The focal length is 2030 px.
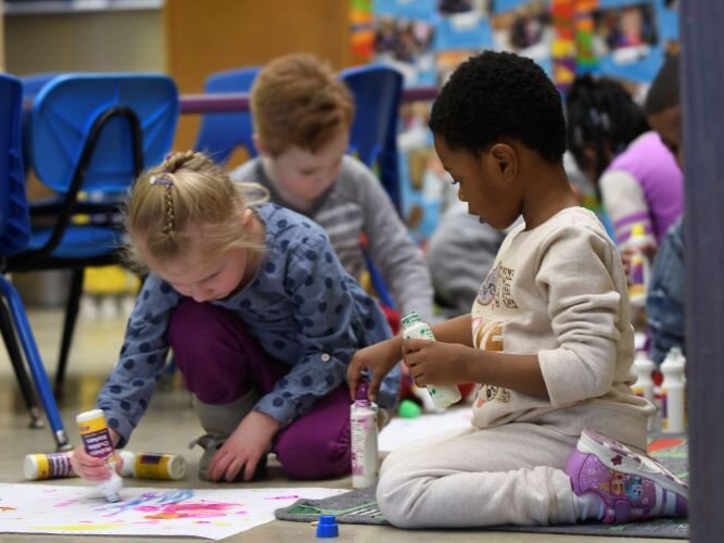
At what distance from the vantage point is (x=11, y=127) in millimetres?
4710

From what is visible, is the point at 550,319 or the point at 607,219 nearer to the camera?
the point at 550,319

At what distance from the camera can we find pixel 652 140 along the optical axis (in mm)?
6099

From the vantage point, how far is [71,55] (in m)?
15.5

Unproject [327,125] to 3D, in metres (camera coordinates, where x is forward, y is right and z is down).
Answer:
(5.03, -0.09, -0.36)

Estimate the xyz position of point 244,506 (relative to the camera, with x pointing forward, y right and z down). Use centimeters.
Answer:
(334, -19, 39)

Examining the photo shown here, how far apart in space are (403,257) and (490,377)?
8.09 feet

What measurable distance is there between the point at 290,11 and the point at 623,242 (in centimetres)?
559

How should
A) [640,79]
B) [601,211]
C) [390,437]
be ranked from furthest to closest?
[640,79] → [601,211] → [390,437]

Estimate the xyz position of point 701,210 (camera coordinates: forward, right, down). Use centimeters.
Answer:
(213, 36, -6)

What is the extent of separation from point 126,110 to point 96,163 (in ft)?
0.63

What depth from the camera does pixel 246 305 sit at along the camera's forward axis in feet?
12.6

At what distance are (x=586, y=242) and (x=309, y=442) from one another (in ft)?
3.35

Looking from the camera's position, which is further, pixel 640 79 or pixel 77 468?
pixel 640 79

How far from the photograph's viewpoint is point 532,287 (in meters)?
3.04

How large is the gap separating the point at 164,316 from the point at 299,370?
11.0 inches

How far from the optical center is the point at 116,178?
568 centimetres

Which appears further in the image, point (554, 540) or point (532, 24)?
point (532, 24)

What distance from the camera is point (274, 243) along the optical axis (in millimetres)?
3831

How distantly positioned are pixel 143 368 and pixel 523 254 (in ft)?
3.47

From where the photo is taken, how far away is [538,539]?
2855mm

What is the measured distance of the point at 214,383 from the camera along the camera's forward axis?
12.9 ft

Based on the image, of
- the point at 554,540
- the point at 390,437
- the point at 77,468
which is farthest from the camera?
the point at 390,437
